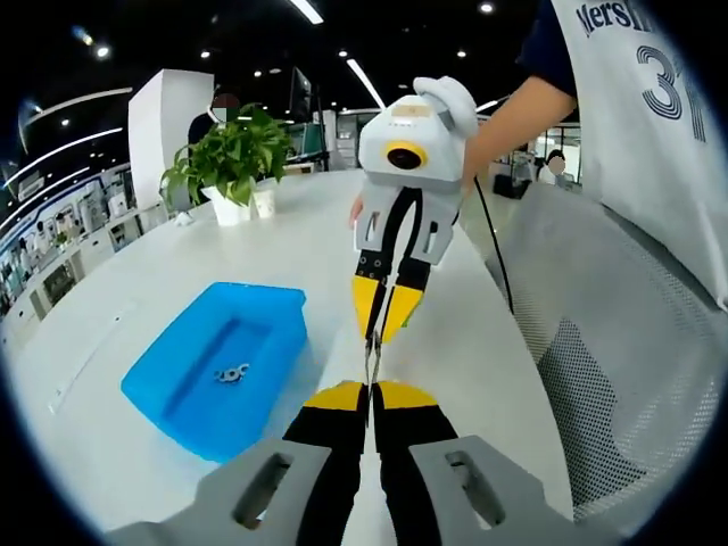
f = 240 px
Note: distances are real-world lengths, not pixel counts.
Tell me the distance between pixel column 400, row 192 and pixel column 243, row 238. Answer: 44.6 cm
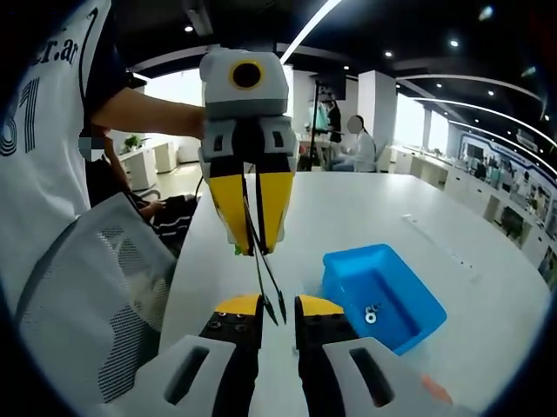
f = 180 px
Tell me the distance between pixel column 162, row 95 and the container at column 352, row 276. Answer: 485.5 cm
